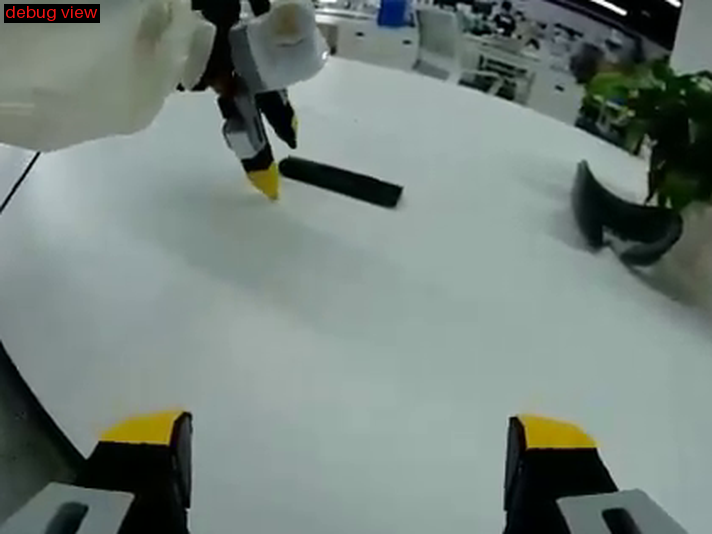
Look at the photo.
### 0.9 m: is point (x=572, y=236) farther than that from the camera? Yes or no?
No

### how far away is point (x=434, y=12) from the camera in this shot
~1.658 m

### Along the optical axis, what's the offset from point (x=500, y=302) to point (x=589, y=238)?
~0.084 m

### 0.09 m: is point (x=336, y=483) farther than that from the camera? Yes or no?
Yes

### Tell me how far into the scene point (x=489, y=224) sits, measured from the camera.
~0.396 m

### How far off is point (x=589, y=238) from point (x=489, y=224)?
~0.144 m

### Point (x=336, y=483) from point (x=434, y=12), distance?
~2.225 m

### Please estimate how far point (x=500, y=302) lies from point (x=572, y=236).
~0.196 m

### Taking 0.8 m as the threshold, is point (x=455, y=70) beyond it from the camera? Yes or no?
Yes

